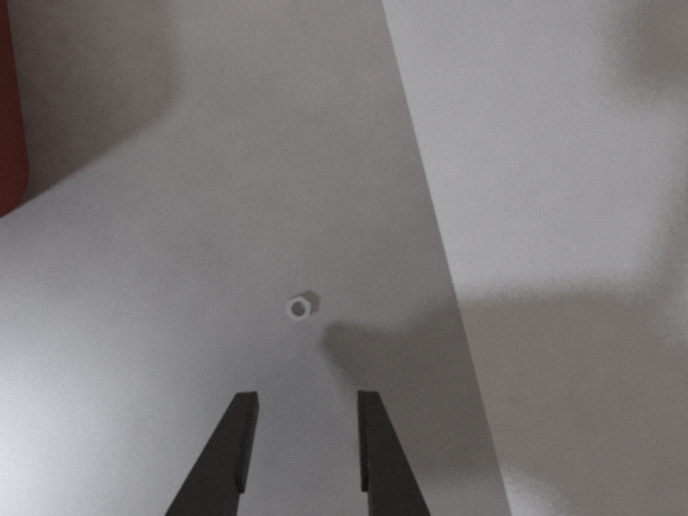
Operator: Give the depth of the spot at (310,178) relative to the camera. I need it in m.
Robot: 0.194
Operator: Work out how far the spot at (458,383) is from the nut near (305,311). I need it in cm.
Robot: 7.9
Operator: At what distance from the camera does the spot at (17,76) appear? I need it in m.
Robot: 0.173
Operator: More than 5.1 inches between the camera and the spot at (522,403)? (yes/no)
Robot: yes
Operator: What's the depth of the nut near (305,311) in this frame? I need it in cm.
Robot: 18.3
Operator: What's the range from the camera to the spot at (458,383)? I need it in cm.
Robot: 19.9
